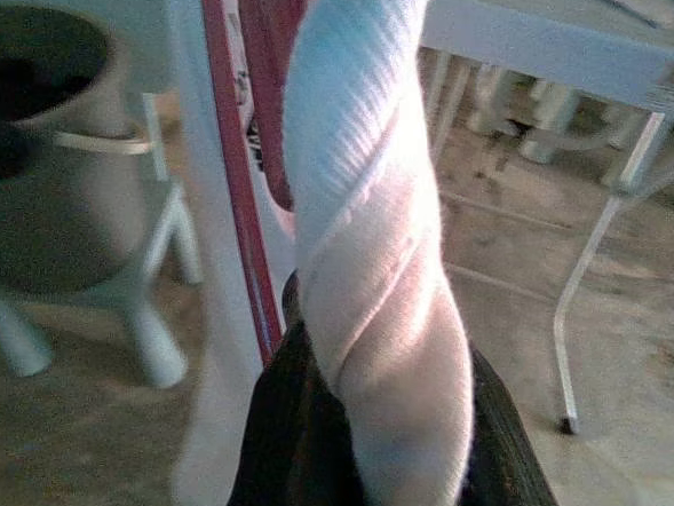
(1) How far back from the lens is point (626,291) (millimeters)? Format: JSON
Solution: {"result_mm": 1135}
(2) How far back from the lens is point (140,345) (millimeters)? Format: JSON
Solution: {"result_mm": 806}
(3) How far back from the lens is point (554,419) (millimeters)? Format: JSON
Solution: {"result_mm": 913}
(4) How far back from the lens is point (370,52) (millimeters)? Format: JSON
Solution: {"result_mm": 56}
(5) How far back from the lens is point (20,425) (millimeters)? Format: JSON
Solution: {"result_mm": 848}
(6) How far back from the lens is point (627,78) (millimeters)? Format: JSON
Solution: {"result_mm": 325}
